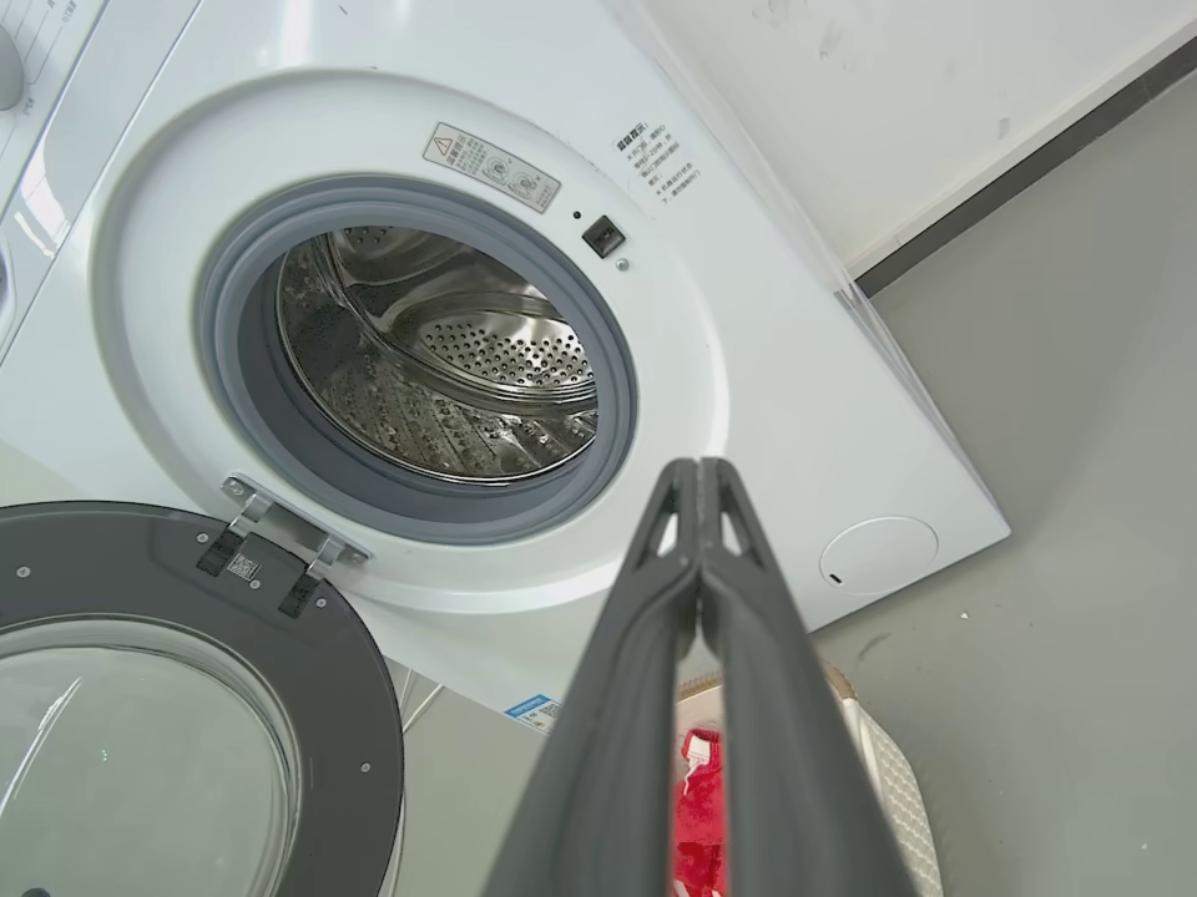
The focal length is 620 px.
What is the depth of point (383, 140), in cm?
38.3
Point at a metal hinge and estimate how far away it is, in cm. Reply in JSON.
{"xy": [269, 515], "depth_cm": 56.2}
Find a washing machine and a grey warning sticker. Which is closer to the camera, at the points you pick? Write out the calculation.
Washing machine: pixel (363, 272), depth: about 83.4 cm
Grey warning sticker: pixel (458, 151), depth: about 38.9 cm
Comparison: 38.9 < 83.4
Closer: grey warning sticker
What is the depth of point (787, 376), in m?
0.471
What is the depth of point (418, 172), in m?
0.397
